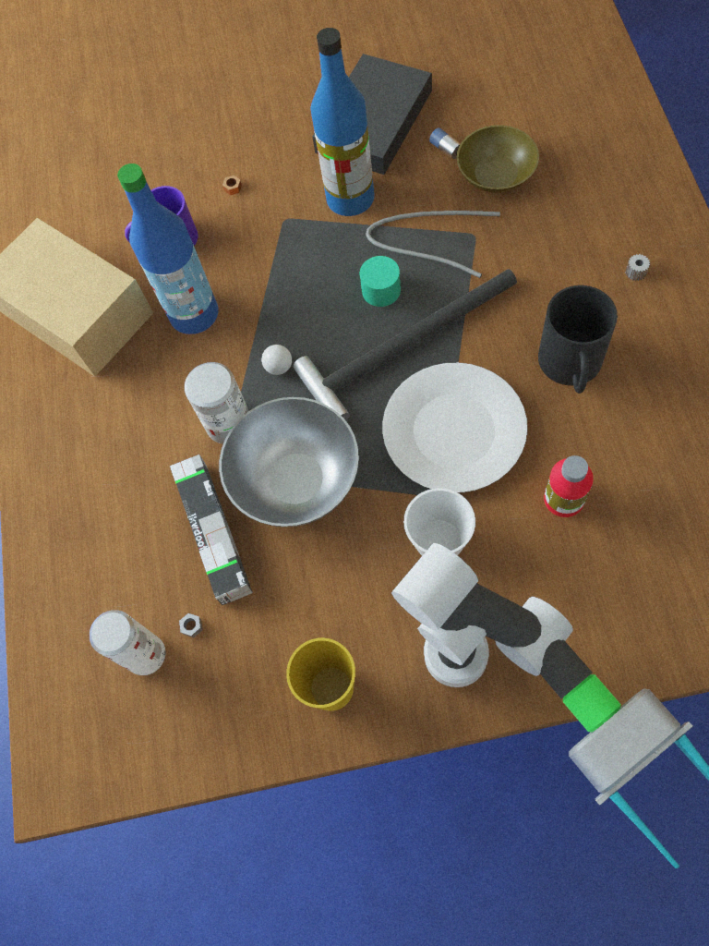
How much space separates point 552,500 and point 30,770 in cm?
73.4

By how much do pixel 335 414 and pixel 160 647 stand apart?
373 millimetres

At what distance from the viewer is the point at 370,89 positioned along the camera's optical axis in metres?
1.429

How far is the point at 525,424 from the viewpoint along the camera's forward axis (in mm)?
1198

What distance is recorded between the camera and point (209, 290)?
1.281m

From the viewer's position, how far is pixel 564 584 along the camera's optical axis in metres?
1.127

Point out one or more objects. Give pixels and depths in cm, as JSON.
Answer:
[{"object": "bottle", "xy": [168, 257], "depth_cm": 115.7}, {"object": "gear", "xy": [637, 267], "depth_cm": 127.3}]

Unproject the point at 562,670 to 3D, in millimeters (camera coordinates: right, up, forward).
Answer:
(225, -213, 960)

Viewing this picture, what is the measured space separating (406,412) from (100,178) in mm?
672

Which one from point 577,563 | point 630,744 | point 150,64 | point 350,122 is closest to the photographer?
point 630,744

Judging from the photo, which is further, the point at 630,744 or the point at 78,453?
the point at 78,453

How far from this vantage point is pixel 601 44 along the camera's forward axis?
4.836 feet

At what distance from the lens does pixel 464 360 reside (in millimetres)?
1265

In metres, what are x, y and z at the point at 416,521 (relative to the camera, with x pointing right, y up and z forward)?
(0.080, -0.062, 1.142)

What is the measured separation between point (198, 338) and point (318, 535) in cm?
36.4

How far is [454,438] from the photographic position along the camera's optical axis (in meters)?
1.215

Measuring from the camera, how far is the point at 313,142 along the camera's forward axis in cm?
141.5

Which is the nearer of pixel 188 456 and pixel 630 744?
pixel 630 744
